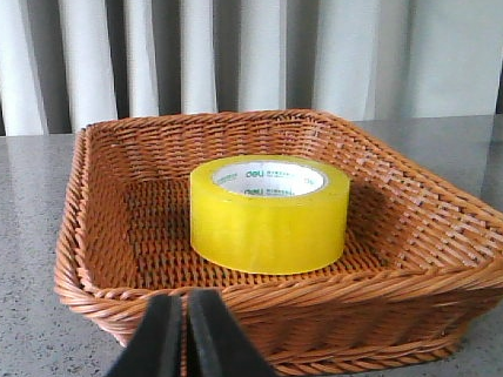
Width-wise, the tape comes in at 4in.
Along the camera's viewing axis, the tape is 14in out.
